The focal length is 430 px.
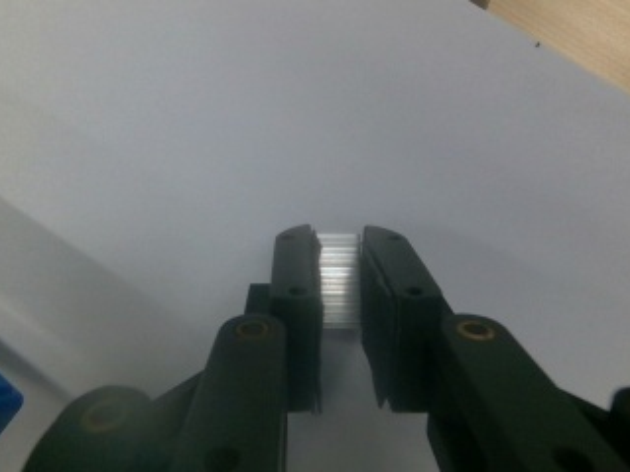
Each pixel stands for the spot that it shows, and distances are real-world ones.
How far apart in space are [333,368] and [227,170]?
6.2 cm

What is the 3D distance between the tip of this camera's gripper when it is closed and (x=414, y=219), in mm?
28

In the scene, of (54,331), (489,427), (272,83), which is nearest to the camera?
(489,427)

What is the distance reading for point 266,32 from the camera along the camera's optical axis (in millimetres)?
134

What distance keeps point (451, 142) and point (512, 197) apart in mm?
24

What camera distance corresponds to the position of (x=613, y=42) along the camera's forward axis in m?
0.170

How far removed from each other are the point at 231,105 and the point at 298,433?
0.306 feet

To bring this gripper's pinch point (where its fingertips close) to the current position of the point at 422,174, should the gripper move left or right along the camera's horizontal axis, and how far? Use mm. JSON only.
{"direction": "right", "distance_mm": 27}

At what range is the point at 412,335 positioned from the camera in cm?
6.9

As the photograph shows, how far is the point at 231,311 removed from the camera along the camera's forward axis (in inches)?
4.42

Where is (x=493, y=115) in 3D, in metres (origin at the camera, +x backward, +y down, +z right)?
(-0.132, -0.037, 0.054)

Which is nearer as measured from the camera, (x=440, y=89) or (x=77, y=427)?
(x=77, y=427)

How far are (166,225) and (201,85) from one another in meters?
0.045

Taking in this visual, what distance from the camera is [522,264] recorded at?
12.1cm

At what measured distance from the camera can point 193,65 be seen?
130 millimetres

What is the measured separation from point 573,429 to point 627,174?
0.113m

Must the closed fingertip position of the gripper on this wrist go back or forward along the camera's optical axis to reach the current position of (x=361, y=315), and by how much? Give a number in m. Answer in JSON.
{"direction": "back", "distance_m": 0.020}

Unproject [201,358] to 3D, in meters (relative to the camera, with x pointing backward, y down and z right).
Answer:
(-0.109, 0.032, -0.029)

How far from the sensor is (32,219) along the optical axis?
11.5cm

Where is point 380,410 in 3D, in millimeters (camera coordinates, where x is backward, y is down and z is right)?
(-109, 44, 17)

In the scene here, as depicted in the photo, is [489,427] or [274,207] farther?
[274,207]

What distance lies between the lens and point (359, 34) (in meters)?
0.136

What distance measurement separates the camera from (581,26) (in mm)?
171

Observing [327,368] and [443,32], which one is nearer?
[327,368]

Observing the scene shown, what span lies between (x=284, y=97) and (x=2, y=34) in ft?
0.295

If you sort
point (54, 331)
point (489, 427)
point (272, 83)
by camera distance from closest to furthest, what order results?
point (489, 427), point (54, 331), point (272, 83)

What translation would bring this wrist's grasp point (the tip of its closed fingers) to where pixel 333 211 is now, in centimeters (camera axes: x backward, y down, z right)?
(-0.8, -1.3, 0.1)
